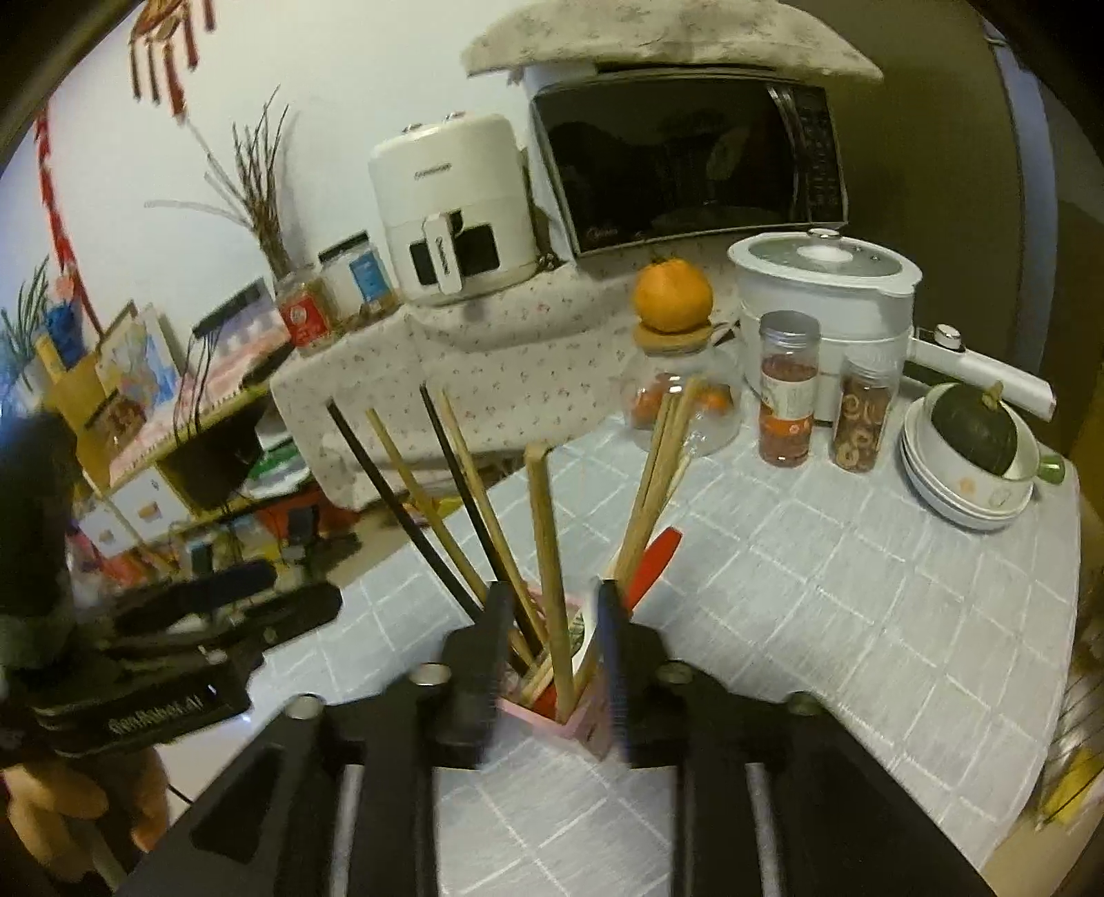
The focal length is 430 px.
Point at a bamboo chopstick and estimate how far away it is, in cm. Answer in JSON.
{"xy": [446, 406], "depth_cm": 23.2}
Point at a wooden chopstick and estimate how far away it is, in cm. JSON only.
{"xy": [561, 680], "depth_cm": 15.6}
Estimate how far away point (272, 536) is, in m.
0.926
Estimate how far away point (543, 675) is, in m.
0.234
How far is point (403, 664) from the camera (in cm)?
33.4
